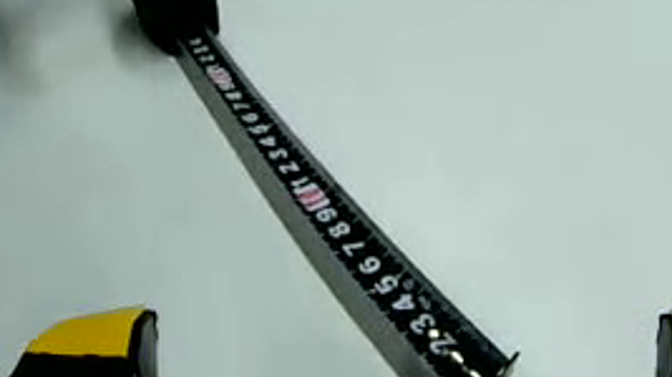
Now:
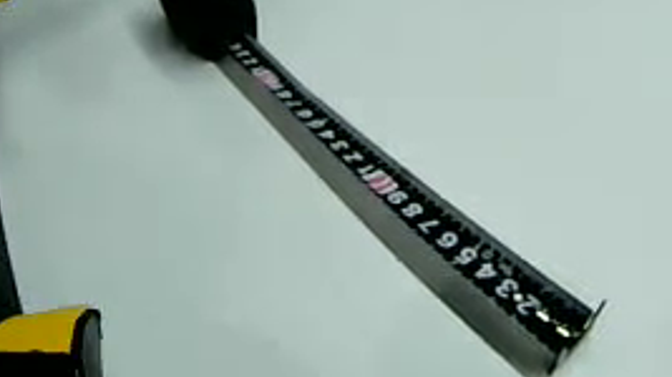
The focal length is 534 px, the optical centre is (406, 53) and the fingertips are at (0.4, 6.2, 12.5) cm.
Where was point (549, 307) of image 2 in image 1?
[465, 348]
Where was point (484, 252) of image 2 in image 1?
[405, 282]
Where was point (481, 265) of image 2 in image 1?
[401, 295]
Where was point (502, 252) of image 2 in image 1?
[422, 283]
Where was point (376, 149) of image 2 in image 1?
[312, 160]
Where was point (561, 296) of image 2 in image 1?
[477, 338]
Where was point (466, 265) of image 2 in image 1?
[385, 294]
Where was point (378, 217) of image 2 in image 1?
[306, 235]
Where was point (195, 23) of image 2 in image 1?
[155, 18]
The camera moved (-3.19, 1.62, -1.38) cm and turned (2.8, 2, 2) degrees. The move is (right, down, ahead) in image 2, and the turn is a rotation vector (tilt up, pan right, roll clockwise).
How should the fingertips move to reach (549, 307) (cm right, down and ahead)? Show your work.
In image 1: (465, 348)
Lens distortion: too large to triangulate
Depth ≈ 16.2 cm
Right of the camera ≈ 4.9 cm
Down from the camera ≈ 8.6 cm
Offset = (right, down, depth) - fingertips = (4.9, 8.6, 16.2) - (0.4, 6.2, 12.5) = (4.5, 2.4, 3.7) cm
Would closing now pinch that exact spot? no
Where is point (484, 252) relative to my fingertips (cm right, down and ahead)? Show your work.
In image 1: (405, 282)
Lens distortion: large, but it has little effect on this depth
With the camera's turn undone = (405, 282) rotated by (-2.8, -2, -2) degrees = (395, 314)
Shift in x = 395 - 484 = -89 px
Pixels from centre = 395 - 406 = -11 px
Depth = (focal length * move right - pixels from centre * move ahead) / shift = (534 * (-3.19) - (-11) * (-1.38)) / (-89) = (-1703.46 - 15.18) / (-89) = -1718.64 / (-89) = 19.3 cm
Right of the camera ≈ 3.0 cm
Down from the camera ≈ 7.6 cm
Offset = (right, down, depth) - fingertips = (3.0, 7.6, 19.3) - (0.4, 6.2, 12.5) = (2.6, 1.4, 6.8) cm
Would closing now pinch that exact spot? no
